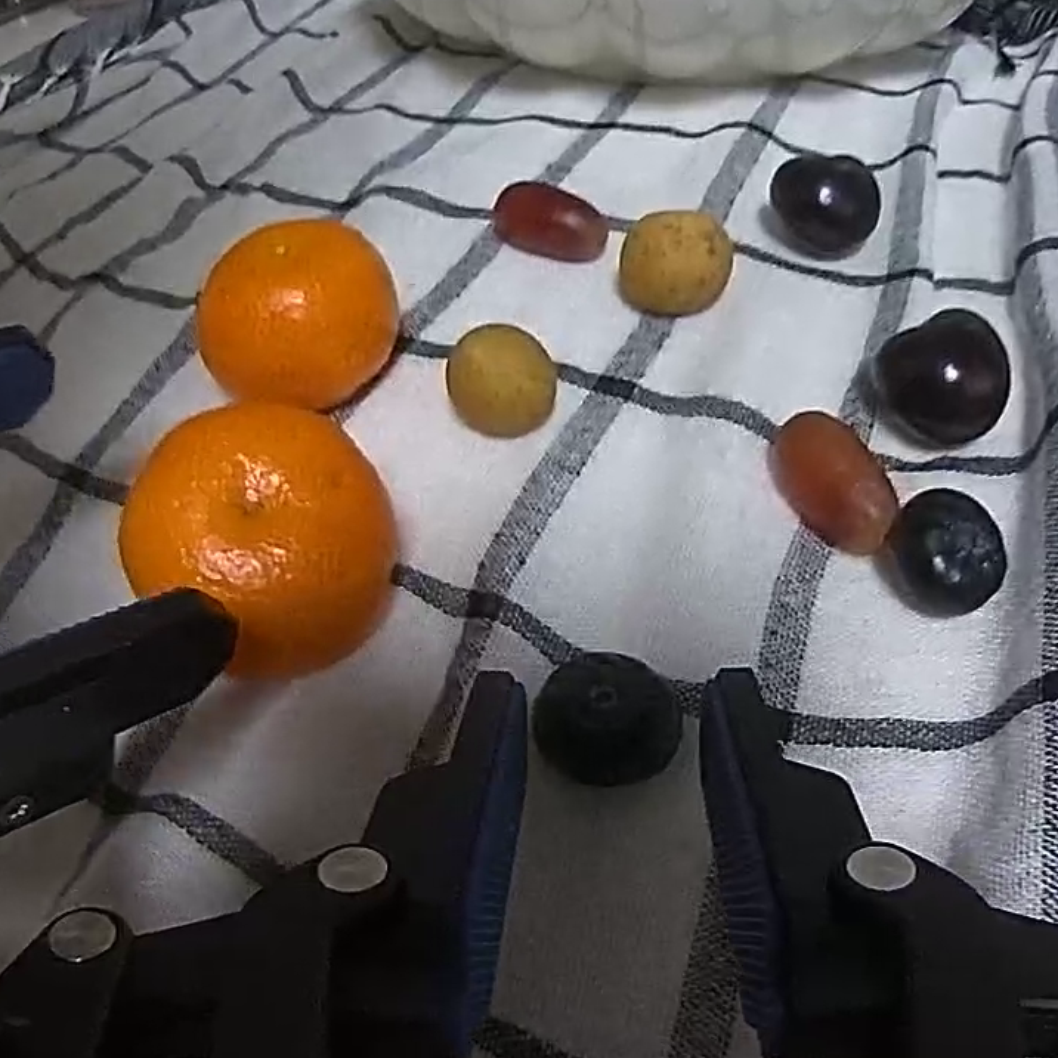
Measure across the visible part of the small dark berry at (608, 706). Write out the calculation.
True size ≈ 2.1 cm
Endpoints: (608, 652), (608, 788)
Size in pixels = 788 - 652 = 136 px
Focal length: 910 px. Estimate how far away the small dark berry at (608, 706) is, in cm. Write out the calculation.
Depth = focal length × true size / size in pixels = 910 × 2.1 / 136 = 14.1 cm
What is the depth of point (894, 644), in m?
0.15
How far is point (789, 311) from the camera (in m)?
0.21
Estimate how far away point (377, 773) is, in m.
0.13
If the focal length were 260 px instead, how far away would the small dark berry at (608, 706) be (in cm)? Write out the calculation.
Depth = focal length × true size / size in pixels = 260 × 2.1 / 136 = 4.0 cm
